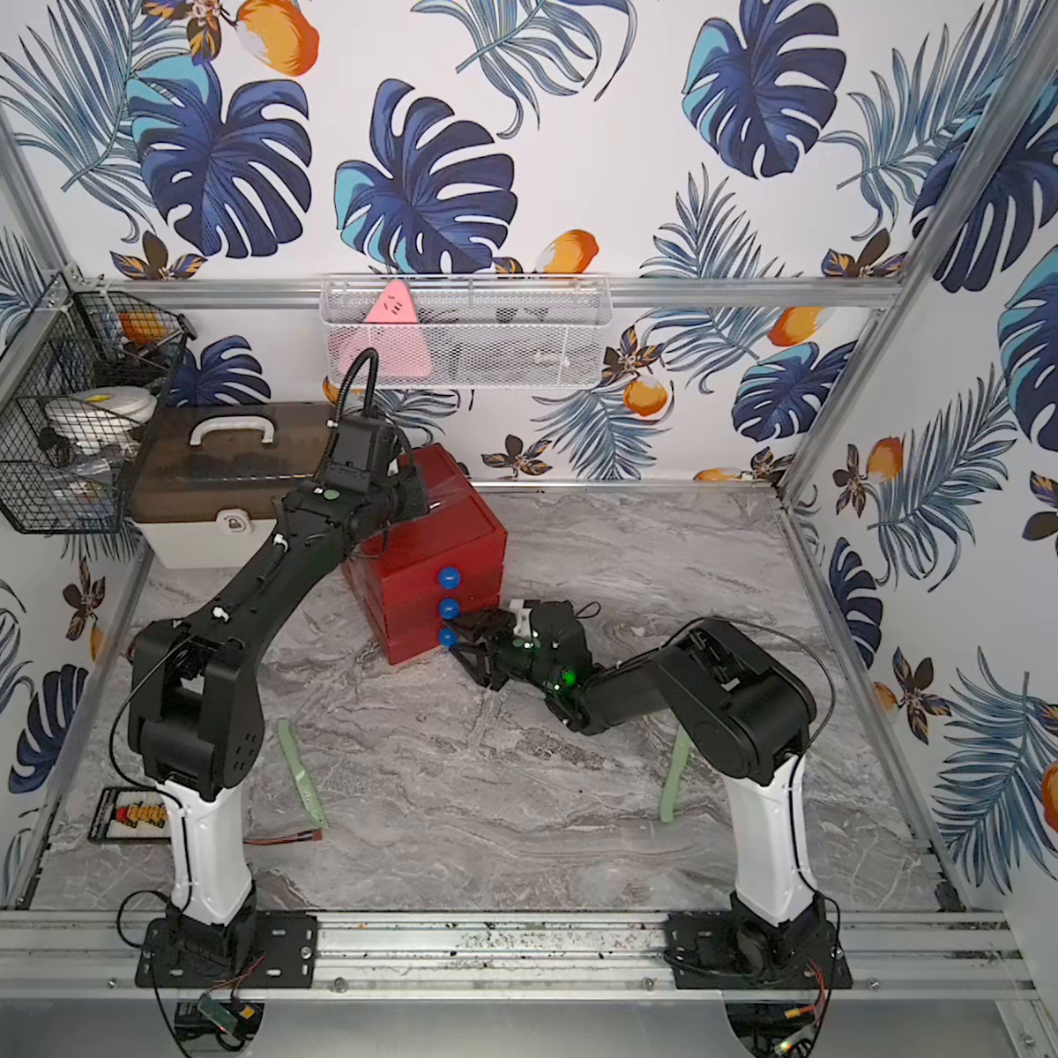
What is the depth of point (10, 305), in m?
0.846
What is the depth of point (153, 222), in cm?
89.1
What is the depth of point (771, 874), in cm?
62.0
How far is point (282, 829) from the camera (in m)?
0.854
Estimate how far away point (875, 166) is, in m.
0.838
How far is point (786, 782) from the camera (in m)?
0.583
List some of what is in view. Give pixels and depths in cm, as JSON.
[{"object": "red middle drawer blue knob", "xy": [458, 599], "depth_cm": 92.7}, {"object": "red top drawer blue knob", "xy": [455, 571], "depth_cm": 87.1}, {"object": "brown lid white storage box", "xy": [211, 487], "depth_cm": 98.9}, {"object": "red black cable", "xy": [314, 833], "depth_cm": 84.9}, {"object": "black orange battery charger", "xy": [119, 817], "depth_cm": 84.2}, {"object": "black wire basket", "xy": [57, 442], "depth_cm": 84.8}]
